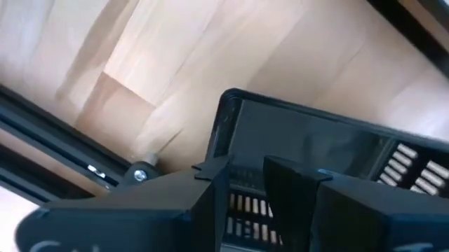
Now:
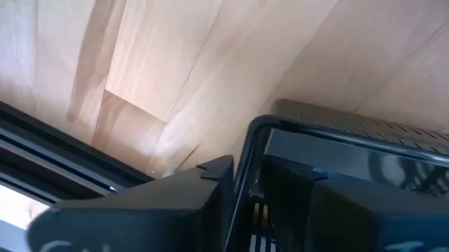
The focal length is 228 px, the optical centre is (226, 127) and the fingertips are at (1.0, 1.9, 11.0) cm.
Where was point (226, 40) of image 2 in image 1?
[215, 42]
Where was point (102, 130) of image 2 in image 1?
[89, 111]
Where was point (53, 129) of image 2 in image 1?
[37, 107]
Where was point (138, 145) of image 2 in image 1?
[122, 128]
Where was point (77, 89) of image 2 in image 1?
[74, 69]
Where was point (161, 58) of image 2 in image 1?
[161, 49]
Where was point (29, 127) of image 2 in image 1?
[17, 103]
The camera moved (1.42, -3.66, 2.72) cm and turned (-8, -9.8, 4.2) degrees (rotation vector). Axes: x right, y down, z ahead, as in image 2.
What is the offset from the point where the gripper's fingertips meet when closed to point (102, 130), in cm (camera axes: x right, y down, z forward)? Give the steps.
In image 1: (89, 111)
Lens distortion: small
Without the rotation = (89, 111) rotated by (8, 9.8, -4.2) degrees = (134, 89)
Disparity in y = 89 − 130 = -41 px
Pixels from centre = 89 − 127 = -38 px
Depth = (focal length × move down − pixels from centre × move ahead) / disparity = (228 × (-3.66) − (-38) × 2.72) / (-41) = (-834.48 − (-103.36)) / (-41) = -731.12 / (-41) = 17.8 cm
Right of the camera = (x − centre x) × depth / focal length = (102 − 226) × 17.8 / 228 = -9.7 cm
Down from the camera = (y − centre y) × depth / focal length = (130 − 127) × 17.8 / 228 = 0.2 cm
From the fingertips = (right, down, depth) − fingertips = (-9.7, 0.2, 17.8) − (1.0, 1.9, 11.0) = (-10.7, -1.7, 6.8) cm
Between the fingers? no
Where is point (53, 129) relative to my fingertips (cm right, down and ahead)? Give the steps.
In image 1: (37, 107)
Lens distortion: small
Without the rotation = (37, 107) rotated by (8, 9.8, -4.2) degrees = (91, 90)
Disparity in y = 90 − 129 = -39 px
Pixels from centre = 90 − 127 = -37 px
Depth = (focal length × move down − pixels from centre × move ahead) / disparity = (228 × (-3.66) − (-37) × 2.72) / (-39) = (-834.48 − (-100.64)) / (-39) = -733.84 / (-39) = 18.8 cm
Right of the camera = (x − centre x) × depth / focal length = (53 − 226) × 18.8 / 228 = -14.3 cm
Down from the camera = (y − centre y) × depth / focal length = (129 − 127) × 18.8 / 228 = 0.2 cm
From the fingertips = (right, down, depth) − fingertips = (-14.3, 0.2, 18.8) − (1.0, 1.9, 11.0) = (-15.3, -1.7, 7.8) cm
Between the fingers? no
